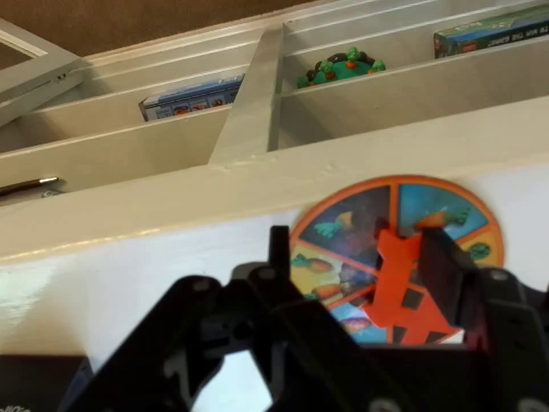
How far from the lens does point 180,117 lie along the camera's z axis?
561 millimetres

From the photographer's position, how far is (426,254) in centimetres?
15.7

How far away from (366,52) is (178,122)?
0.415 m

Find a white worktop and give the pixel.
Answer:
[136,285]

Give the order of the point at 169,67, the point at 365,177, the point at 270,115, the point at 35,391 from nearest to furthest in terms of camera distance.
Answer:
the point at 365,177
the point at 35,391
the point at 270,115
the point at 169,67

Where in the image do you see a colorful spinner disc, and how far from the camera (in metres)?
[349, 241], 0.175 metres

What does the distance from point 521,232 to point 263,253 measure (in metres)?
0.108

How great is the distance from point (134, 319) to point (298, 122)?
401 mm

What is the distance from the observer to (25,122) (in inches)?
33.54

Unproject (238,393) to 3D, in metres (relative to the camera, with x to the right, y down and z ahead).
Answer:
(-0.020, 0.103, 0.230)

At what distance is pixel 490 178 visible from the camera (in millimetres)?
161

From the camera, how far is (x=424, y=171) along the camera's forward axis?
16.6cm

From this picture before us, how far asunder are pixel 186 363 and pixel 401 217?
0.107 m

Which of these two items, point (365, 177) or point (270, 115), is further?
point (270, 115)

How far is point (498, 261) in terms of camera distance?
0.179 meters

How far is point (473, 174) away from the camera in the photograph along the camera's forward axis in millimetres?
162

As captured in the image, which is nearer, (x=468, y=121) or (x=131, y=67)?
(x=468, y=121)

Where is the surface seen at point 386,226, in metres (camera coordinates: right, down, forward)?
(0.046, 0.008, 0.171)

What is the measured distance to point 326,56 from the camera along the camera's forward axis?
2.577ft
